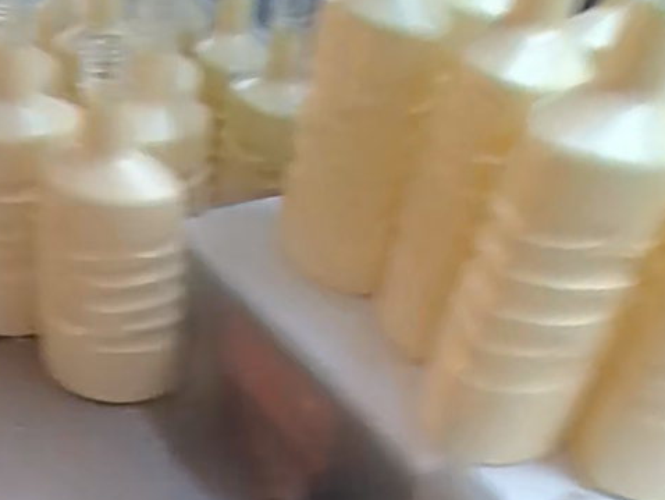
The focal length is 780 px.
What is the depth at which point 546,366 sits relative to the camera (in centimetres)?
37.7

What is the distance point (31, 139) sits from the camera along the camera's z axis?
0.52m

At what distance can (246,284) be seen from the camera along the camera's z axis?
0.55m

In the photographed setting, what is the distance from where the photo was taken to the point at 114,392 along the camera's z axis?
559 mm

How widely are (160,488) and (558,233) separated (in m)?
0.32

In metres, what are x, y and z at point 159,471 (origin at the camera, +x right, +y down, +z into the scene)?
(-0.120, 0.154, 0.527)

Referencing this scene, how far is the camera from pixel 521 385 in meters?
0.38

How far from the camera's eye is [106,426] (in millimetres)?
555

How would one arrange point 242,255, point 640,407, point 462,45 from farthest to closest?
point 242,255
point 462,45
point 640,407

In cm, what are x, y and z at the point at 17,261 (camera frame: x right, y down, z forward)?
(-23.5, 0.8, 56.6)

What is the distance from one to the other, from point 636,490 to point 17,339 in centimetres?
45.7

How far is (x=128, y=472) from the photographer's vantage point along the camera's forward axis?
522mm

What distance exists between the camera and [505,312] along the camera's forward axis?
1.181 ft

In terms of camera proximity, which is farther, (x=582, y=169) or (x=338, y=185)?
(x=338, y=185)

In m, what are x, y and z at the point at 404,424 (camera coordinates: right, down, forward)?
(0.039, 0.096, 0.427)

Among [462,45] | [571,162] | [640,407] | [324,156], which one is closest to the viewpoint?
[571,162]

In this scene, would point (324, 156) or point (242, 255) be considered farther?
point (242, 255)

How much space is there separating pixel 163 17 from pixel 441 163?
288 mm

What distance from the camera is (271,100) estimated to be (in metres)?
0.64

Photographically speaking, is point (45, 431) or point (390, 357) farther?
point (45, 431)

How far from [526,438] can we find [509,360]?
0.06 metres

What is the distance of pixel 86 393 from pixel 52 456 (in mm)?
53

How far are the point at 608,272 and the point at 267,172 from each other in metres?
0.36
